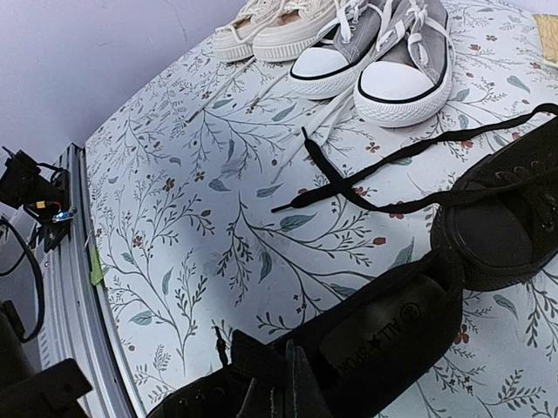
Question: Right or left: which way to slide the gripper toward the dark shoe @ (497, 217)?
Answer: right

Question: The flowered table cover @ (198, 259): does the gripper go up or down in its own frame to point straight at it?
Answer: down

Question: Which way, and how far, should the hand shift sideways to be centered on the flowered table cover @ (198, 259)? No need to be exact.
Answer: 3 inches left

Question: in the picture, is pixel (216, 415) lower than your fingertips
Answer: yes

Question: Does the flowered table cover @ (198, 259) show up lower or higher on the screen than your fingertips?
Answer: higher

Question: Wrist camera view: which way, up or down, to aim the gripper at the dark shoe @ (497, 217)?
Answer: up

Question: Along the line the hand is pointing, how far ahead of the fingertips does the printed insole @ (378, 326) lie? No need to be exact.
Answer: 2 inches

